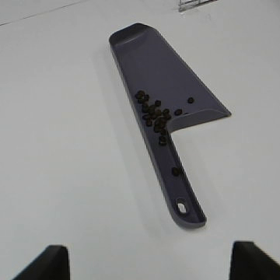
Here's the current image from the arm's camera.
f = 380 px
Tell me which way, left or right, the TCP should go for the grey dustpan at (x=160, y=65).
right
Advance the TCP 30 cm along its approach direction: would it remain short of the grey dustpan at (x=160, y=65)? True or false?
true
